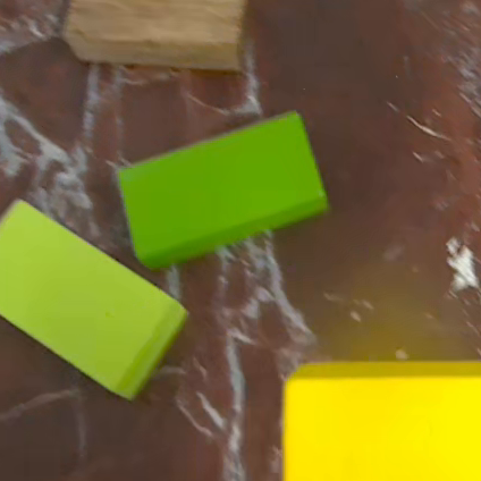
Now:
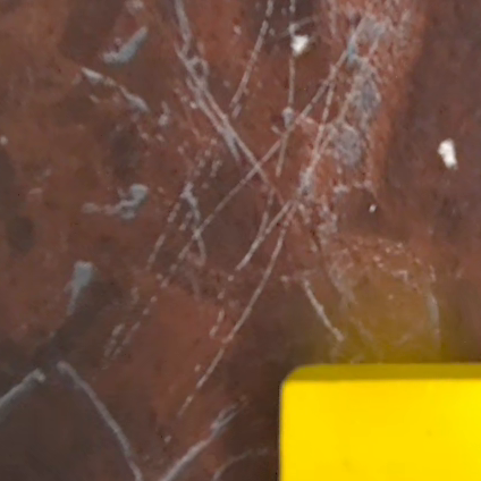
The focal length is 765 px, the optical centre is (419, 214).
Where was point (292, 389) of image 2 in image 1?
moved
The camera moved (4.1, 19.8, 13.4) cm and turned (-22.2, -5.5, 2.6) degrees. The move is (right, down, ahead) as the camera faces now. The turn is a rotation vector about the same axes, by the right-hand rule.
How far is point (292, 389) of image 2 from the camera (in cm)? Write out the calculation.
In image 1: it moved, so can't triangulate
Depth by eye ≈ 8.7 cm
